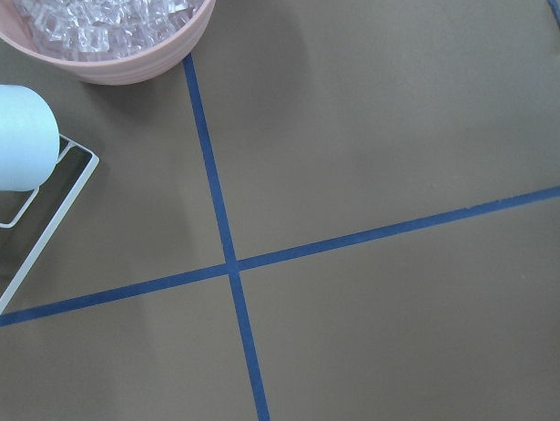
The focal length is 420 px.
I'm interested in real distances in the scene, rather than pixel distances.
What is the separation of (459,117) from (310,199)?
17.8cm

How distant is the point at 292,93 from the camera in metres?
0.43

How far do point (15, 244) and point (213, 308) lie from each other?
0.19m

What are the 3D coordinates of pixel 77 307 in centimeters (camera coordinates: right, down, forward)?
(-18.2, 8.7, 37.9)

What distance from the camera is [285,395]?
1.244ft

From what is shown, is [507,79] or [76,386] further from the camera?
[507,79]

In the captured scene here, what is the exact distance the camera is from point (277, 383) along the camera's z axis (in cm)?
38.0

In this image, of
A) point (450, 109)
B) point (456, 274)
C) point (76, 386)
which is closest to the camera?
point (76, 386)

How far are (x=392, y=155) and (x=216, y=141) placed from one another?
0.571ft

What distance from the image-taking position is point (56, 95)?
0.41 metres

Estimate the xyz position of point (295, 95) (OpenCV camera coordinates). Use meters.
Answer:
(0.016, -0.116, 0.427)

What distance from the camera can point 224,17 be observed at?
0.44 m

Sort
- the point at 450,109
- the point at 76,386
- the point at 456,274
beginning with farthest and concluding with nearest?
the point at 450,109, the point at 456,274, the point at 76,386

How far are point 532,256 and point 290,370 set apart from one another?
259 millimetres

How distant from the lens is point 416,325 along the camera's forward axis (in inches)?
15.56

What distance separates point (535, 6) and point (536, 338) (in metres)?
0.35

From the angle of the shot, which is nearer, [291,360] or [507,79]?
[291,360]

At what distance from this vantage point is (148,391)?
371mm

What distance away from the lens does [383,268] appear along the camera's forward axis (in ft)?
1.32

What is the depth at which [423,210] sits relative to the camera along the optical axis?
41.4 centimetres

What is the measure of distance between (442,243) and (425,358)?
109 millimetres

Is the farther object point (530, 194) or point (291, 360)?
point (530, 194)

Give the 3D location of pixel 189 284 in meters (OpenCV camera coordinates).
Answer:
(-0.083, 0.069, 0.390)
